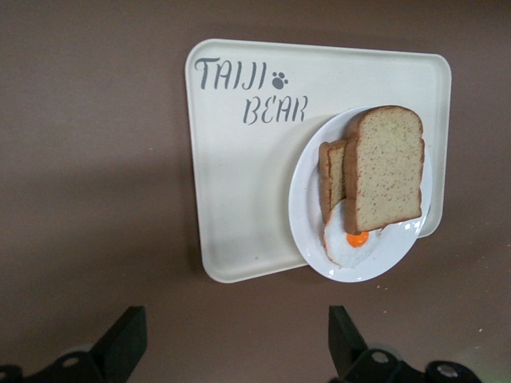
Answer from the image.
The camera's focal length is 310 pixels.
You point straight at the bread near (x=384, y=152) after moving 15.4 centimetres to the right and 9.5 centimetres up.
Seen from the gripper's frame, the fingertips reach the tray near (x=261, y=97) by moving 1.4 centimetres to the right, 15.5 centimetres up and 19.8 centimetres forward.
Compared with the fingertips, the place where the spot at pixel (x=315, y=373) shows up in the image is lower.
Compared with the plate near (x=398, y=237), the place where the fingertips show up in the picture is lower.
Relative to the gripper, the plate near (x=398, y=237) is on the right.
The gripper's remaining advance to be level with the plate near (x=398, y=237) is 26.4 centimetres.
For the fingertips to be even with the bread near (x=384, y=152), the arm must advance 19.7 centimetres.
